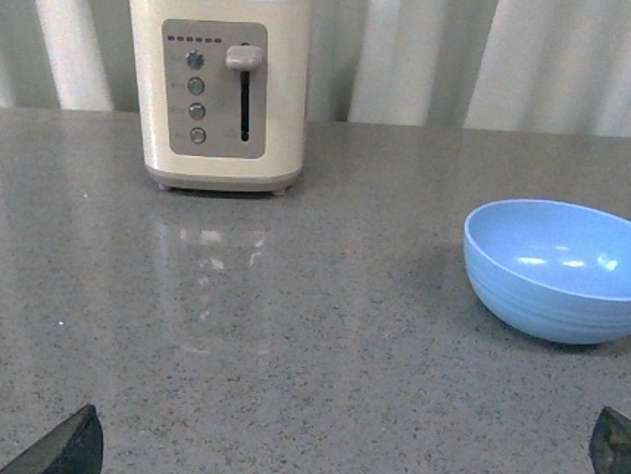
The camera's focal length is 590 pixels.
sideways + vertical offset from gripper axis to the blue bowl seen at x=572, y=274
right by 19.8 cm, down by 12.2 cm
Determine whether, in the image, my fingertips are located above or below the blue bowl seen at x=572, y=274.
below
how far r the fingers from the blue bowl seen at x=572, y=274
37.7 cm
